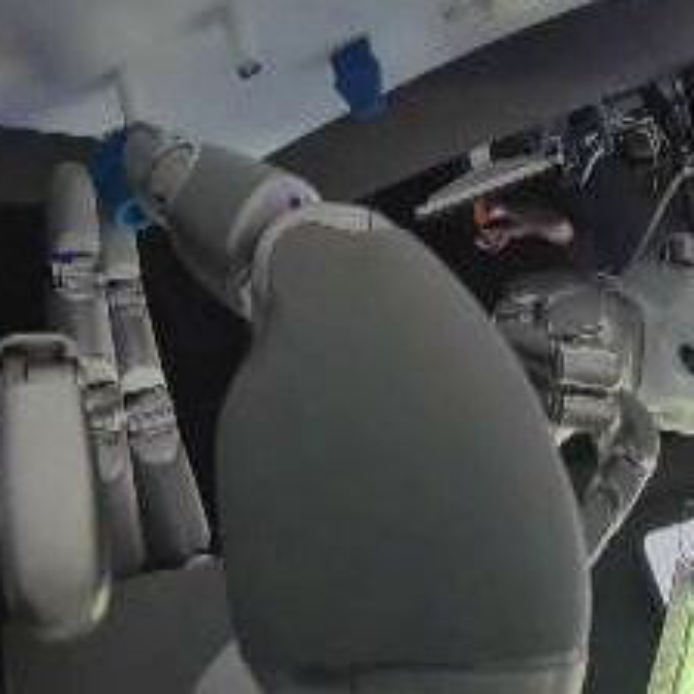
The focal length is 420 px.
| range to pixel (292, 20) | 13 centimeters |
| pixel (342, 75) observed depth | 17 centimeters |
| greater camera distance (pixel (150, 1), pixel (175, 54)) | pixel (175, 54) |
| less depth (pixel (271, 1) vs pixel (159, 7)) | pixel (159, 7) |
